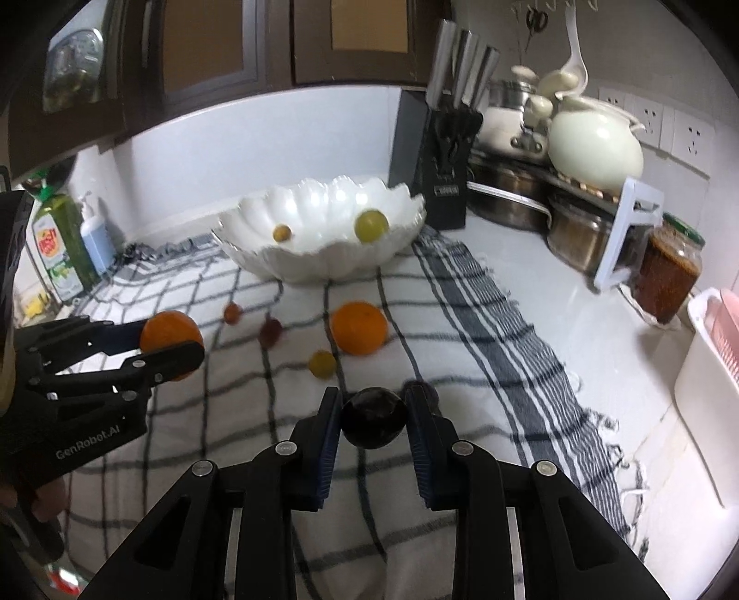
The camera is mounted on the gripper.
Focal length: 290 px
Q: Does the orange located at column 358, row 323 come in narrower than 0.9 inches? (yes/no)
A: No
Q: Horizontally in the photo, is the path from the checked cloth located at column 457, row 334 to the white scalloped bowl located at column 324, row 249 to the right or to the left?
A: left
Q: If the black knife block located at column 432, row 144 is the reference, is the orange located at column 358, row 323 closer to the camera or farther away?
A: closer
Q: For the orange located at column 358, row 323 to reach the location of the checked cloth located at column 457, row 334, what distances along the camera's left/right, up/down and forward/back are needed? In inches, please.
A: right 3.5, then down 0.4, then forward 1.2
